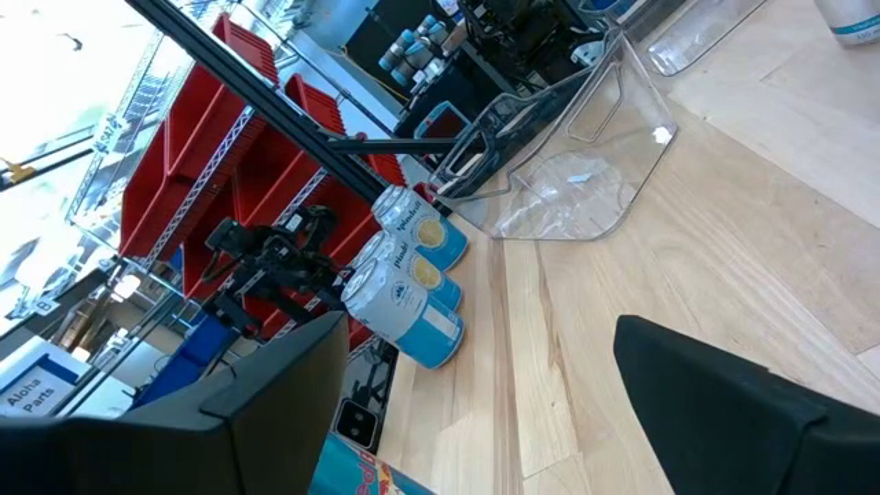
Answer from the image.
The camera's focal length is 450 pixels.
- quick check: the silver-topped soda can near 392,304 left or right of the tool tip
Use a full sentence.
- The silver-topped soda can near 392,304 lies to the gripper's left.
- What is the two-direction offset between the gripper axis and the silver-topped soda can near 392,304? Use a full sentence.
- To center the silver-topped soda can near 392,304 on the tool axis, the gripper moves 58mm left and 144mm down.
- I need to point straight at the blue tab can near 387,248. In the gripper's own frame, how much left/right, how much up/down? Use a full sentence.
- The in-plane displacement from the gripper axis to the blue tab can near 387,248 amounts to 71mm left and 114mm down.
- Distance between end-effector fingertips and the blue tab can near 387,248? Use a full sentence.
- The distance from the fingertips to the blue tab can near 387,248 is 384mm.
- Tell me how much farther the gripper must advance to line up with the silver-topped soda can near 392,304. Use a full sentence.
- Moving straight along its axis, the tool tip reaches the level of the silver-topped soda can near 392,304 after 286mm.
